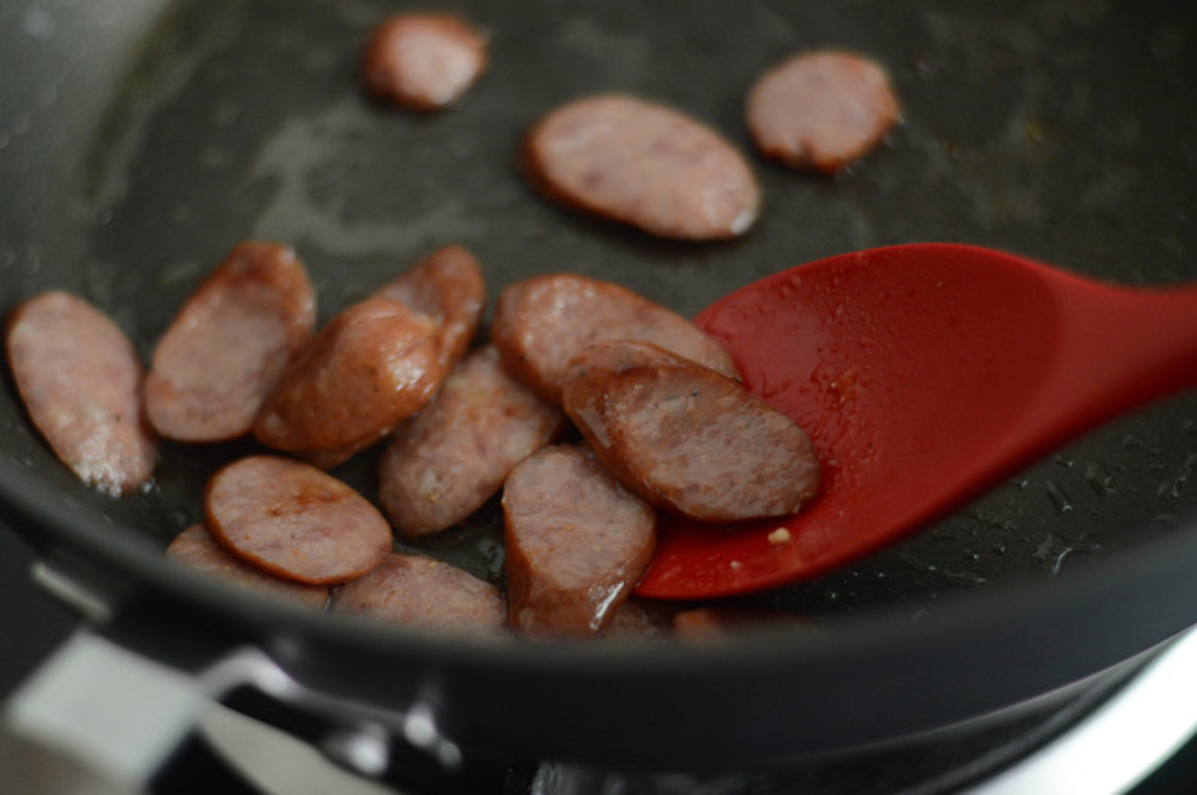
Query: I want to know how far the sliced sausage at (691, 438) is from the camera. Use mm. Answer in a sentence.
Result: The depth of the sliced sausage at (691, 438) is 299 mm.
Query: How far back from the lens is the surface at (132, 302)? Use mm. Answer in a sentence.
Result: The range from the camera to the surface at (132, 302) is 353 mm.
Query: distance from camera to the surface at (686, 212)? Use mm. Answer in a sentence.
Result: The distance from the camera to the surface at (686, 212) comes out to 353 mm.
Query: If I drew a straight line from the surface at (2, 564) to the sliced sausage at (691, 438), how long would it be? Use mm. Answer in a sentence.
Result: The direct distance between the surface at (2, 564) and the sliced sausage at (691, 438) works out to 127 mm.
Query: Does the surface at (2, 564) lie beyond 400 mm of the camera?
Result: no
